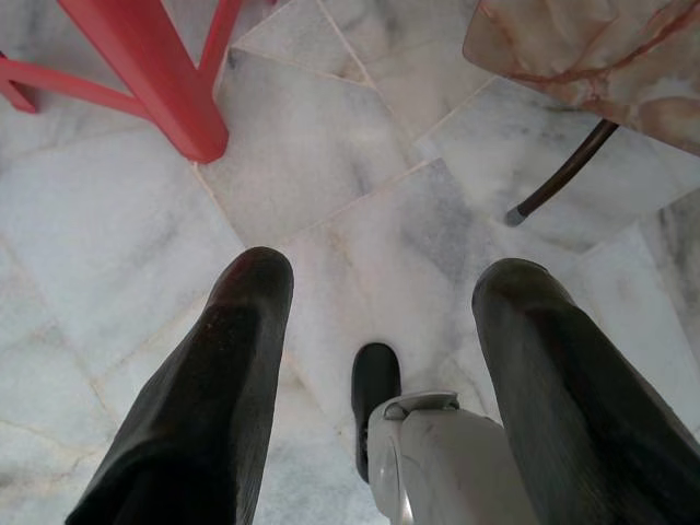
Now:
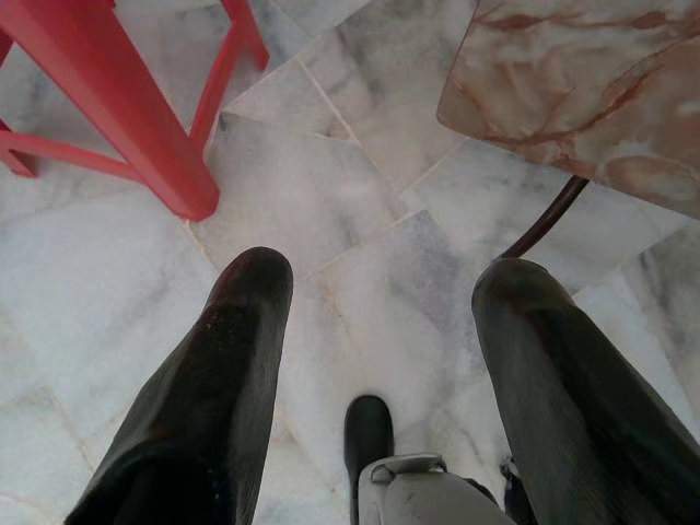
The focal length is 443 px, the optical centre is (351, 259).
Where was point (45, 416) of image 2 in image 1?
[57, 354]
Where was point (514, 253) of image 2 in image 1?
[531, 204]
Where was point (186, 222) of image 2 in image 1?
[194, 164]
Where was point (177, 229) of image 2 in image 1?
[186, 171]
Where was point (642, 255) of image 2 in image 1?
[662, 211]
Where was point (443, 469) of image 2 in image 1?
[456, 409]
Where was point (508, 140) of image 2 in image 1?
[536, 78]
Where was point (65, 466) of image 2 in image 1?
[78, 402]
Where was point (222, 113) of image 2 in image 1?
[231, 49]
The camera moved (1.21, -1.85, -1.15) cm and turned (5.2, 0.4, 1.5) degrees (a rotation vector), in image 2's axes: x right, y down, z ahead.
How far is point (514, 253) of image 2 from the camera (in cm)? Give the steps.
Same point in image 1: (531, 204)
Lens distortion: small
With the camera's turn undone = (531, 204) rotated by (-5.2, -0.4, -1.5) degrees = (525, 240)
Parallax in y = 240 - 253 = -13 px
Pixels from centre = 240 - 259 = -19 px
Depth = (focal length * move down - pixels from centre * move ahead) / parallax = (443 * (-1.85) - (-19) * (-1.15)) / (-13) = (-819.55 - 21.85) / (-13) = -841.4 / (-13) = 64.7 cm
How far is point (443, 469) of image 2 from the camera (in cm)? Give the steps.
Same point in image 1: (456, 409)
Lens distortion: small
With the camera's turn undone = (456, 409) rotated by (-5.2, -0.4, -1.5) degrees = (461, 452)
Parallax in x = 461 - 443 = 18 px
Pixels from centre = 461 - 351 = 110 px
Depth = (focal length * move right - pixels from centre * move ahead) / parallax = (443 * 1.21 - 110 * (-1.15)) / 18 = (536.03 - (-126.5)) / 18 = 662.53 / 18 = 36.8 cm
